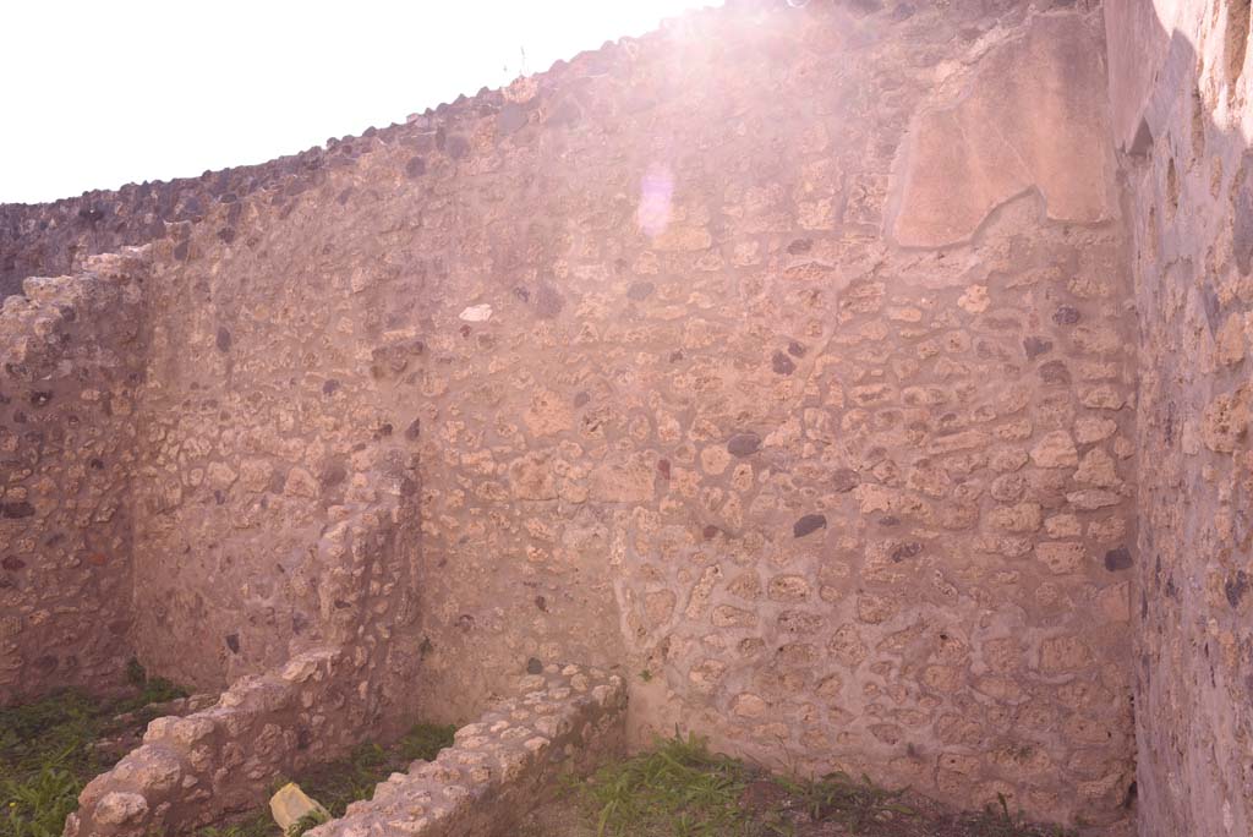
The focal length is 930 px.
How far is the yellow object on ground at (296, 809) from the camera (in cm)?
389.0
